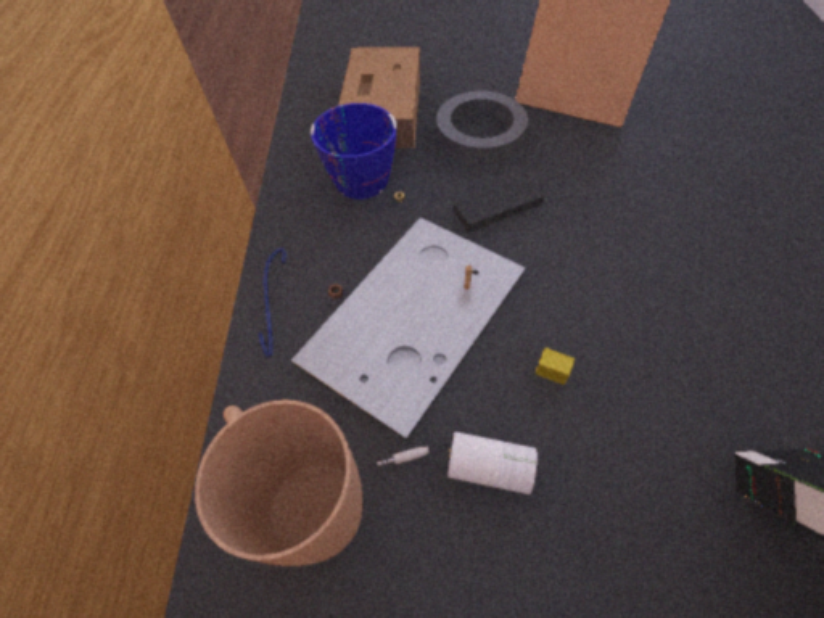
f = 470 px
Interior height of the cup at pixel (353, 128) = 6.3 cm
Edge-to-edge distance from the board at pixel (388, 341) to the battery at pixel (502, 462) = 3.1 cm
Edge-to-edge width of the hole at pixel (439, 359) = 1.2 cm
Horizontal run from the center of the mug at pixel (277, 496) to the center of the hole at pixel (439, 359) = 15.5 cm
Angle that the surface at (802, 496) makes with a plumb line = 0°
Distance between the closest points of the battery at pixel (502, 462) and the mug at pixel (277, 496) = 6.4 cm
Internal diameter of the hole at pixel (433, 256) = 3.0 cm
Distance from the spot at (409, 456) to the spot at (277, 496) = 10.4 cm
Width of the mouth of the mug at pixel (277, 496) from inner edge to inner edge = 8.1 cm
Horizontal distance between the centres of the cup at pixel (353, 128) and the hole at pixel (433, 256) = 14.7 cm
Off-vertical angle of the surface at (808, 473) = 33°
